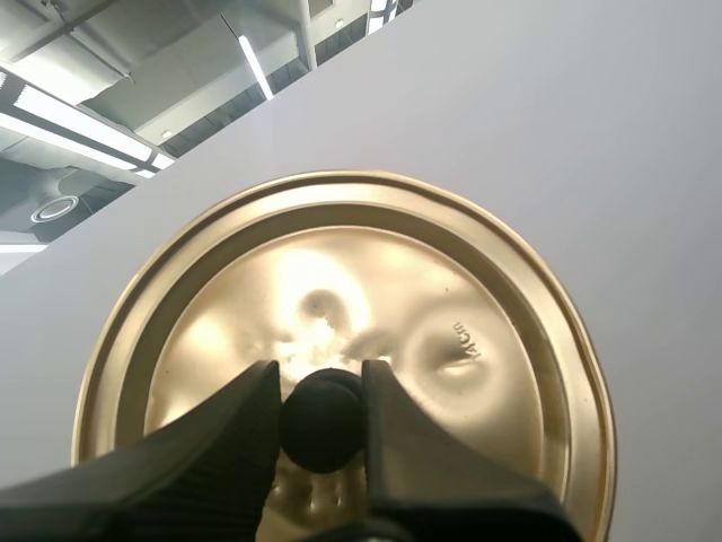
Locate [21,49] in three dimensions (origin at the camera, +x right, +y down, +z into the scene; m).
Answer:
(-1.024, -0.647, 1.287)

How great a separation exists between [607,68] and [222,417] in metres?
0.407

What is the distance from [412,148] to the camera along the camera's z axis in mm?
355

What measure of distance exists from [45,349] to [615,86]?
0.507m

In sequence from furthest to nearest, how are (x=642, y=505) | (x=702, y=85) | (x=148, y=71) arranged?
(x=148, y=71) → (x=702, y=85) → (x=642, y=505)

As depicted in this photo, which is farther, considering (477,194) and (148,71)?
(148,71)

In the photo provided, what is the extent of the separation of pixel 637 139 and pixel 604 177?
0.045 m

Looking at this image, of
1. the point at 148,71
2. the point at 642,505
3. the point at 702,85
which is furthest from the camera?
the point at 148,71

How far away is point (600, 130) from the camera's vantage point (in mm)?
353

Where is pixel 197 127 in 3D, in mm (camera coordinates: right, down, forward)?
(-712, -588, 1817)

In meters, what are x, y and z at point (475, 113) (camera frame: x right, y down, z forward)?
(0.088, -0.127, 0.359)

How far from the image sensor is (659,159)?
34.8 cm

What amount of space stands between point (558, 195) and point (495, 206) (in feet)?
0.170

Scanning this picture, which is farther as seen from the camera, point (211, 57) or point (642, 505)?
point (211, 57)

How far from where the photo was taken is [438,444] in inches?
2.98

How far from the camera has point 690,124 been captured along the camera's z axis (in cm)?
35.4

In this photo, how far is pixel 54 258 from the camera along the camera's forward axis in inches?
13.73

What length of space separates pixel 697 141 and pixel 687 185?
0.132 feet

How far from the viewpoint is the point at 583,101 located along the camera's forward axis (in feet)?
1.175

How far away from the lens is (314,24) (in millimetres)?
1605

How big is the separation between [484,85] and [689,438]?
0.304 m

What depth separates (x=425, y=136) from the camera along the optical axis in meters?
0.357

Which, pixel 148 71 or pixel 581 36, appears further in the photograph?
pixel 148 71
